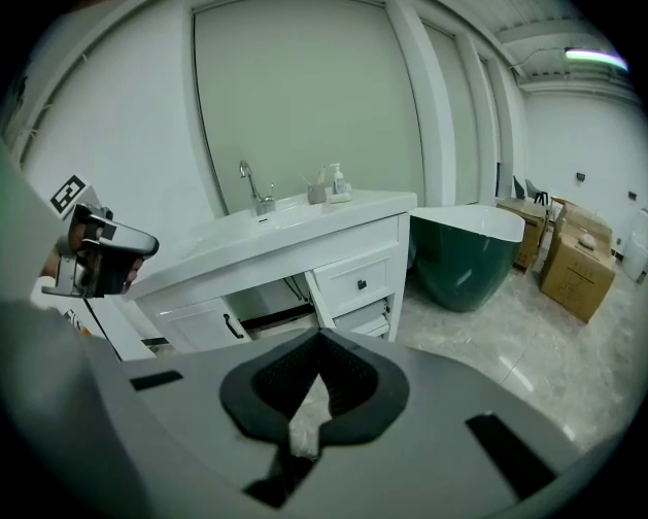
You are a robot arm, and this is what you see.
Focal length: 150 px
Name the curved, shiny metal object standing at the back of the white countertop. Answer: A faucet
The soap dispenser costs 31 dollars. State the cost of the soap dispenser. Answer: 31 dollars
Estimate how far from the lens the point at (430,231) is. Report lengths in cm. Answer: 60.2 centimetres
How far off is the dark green bathtub at (466,253) from the white vanity cabinet at (353,257) (cm)? Answer: 52.3 centimetres
So how far away from us is the dark green bathtub at (466,253) in this picture (cm)? Answer: 53.3 centimetres
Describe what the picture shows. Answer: A fisheye view from a gripper shows a white bathroom vanity with a sink, a green bathtub and cardboard boxes on a shiny tiled floor.
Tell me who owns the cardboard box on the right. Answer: I can't tell who owns the box from the photo.
How far from the camera would you say the white vanity cabinet at (353,257) is (cm)? Answer: 46.3 centimetres
